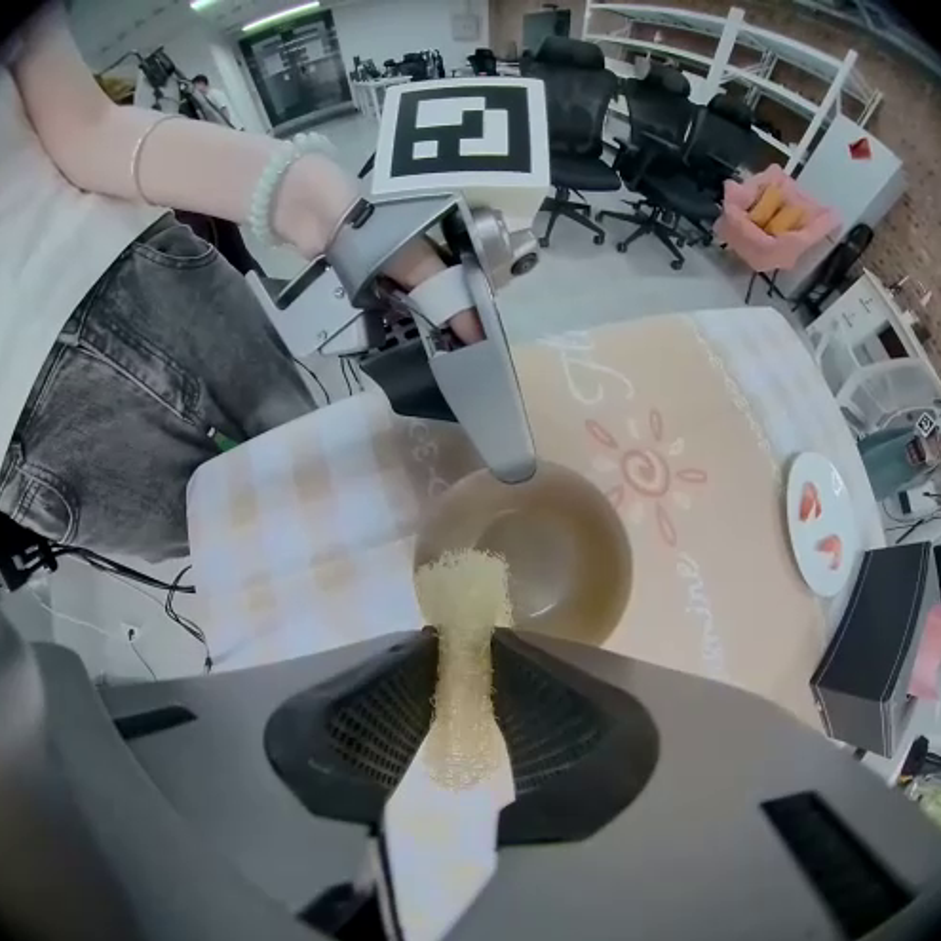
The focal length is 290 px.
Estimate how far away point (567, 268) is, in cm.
129.8
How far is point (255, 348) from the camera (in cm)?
23.7
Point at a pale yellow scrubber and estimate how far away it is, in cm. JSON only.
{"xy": [462, 590], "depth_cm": 11.2}
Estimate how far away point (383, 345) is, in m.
0.15
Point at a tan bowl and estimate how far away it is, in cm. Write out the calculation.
Position in the image: (559, 535)
Endpoints: (447, 491), (626, 596)
Apparent size = sqrt((626 - 447)^2 + (596 - 491)^2) = 208 px
Actual size: about 11.7 cm
Distance from the camera = focal length * actual size / apparent size = 290 * 11.7 / 208 = 16.3 cm
